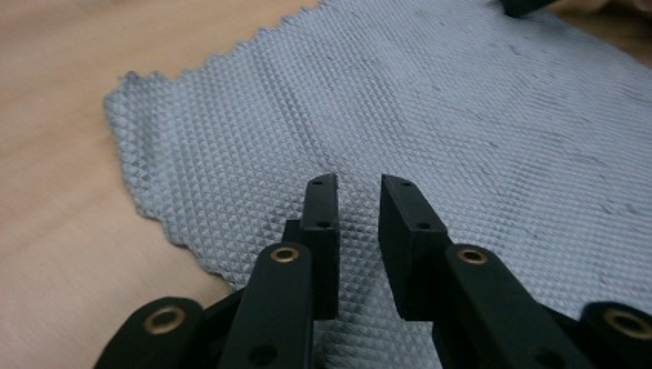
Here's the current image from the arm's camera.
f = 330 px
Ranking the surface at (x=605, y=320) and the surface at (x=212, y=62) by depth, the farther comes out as the surface at (x=212, y=62).
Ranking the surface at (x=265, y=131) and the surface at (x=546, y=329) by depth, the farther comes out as the surface at (x=265, y=131).
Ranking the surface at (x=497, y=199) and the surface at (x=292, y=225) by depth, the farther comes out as the surface at (x=497, y=199).
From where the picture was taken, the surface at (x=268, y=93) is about 16.9 cm away.
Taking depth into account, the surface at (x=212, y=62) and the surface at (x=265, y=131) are 5.1 cm apart.
